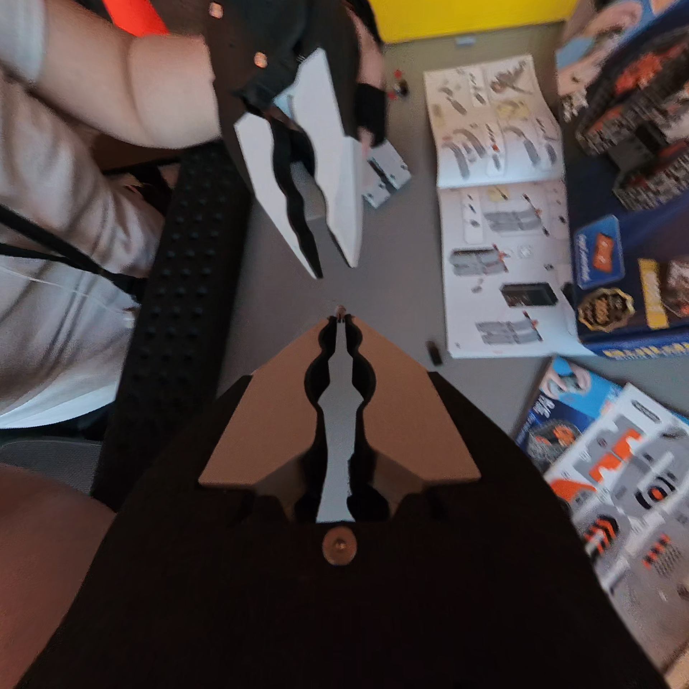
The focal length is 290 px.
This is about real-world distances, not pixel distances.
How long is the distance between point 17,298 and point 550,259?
474 mm

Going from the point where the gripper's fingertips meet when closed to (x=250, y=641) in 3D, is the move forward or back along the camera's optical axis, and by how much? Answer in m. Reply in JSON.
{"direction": "back", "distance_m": 0.113}

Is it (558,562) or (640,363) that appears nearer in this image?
(558,562)

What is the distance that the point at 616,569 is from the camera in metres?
0.206

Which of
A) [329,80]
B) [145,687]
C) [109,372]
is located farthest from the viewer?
[109,372]

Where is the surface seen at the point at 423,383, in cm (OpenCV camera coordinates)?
(2.5, 1.2, 9.2)

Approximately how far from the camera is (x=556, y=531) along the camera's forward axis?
0.182ft

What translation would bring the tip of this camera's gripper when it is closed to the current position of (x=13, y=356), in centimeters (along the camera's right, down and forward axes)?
(-28.7, 2.4, 9.9)

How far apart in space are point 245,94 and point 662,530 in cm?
39.9

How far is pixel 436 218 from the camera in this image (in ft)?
0.991

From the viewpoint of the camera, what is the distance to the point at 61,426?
39.9 centimetres

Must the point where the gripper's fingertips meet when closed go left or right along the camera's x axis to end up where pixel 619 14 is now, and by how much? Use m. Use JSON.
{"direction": "right", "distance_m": 0.240}

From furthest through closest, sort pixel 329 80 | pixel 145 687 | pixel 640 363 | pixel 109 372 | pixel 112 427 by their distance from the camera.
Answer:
pixel 109 372 > pixel 112 427 > pixel 640 363 > pixel 329 80 > pixel 145 687

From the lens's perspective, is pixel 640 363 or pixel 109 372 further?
pixel 109 372

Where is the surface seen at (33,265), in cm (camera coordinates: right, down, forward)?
(-27.6, -7.1, 25.7)

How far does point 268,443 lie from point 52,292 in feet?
1.097

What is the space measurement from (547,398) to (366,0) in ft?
1.060

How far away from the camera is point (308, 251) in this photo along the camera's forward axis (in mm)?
176

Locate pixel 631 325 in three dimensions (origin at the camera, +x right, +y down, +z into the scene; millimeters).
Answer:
(192, -13, 193)

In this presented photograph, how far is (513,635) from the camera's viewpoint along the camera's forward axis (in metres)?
0.041

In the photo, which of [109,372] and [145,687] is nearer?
[145,687]

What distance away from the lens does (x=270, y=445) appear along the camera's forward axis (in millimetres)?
72

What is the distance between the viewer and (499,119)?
0.314m

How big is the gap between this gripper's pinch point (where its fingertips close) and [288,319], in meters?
0.151

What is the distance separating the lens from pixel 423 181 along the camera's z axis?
0.316m

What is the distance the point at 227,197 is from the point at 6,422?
1.106 feet

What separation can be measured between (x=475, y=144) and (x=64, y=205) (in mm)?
414
